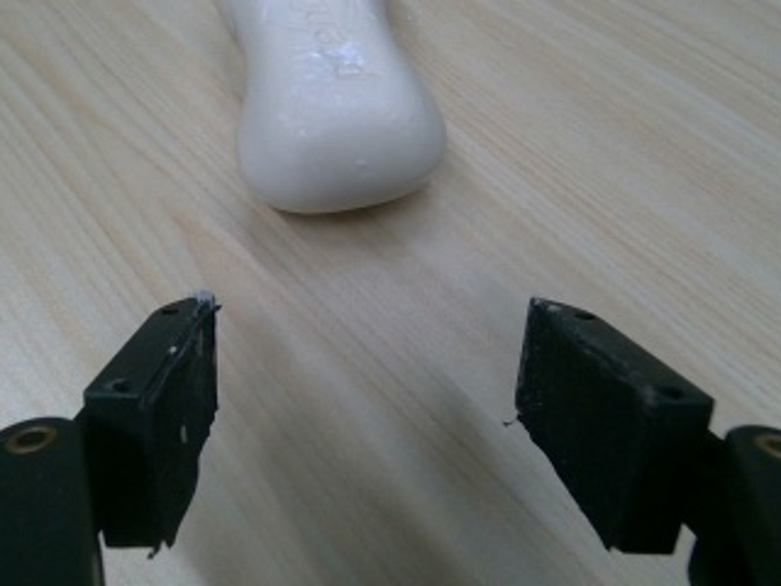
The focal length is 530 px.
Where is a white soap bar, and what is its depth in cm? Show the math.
Location: (340, 125)
Opposite edges: (243, 110), (425, 90)
Span in the image = sqrt((425 - 243)**2 + (110 - 90)**2) = 183 px
Real span ~ 4.3 cm
Depth = focal length * real span / span in the image = 530 * 4.3 / 183 = 12.5 cm
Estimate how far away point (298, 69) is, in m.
0.12
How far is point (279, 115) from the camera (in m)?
0.12
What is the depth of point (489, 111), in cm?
15.3
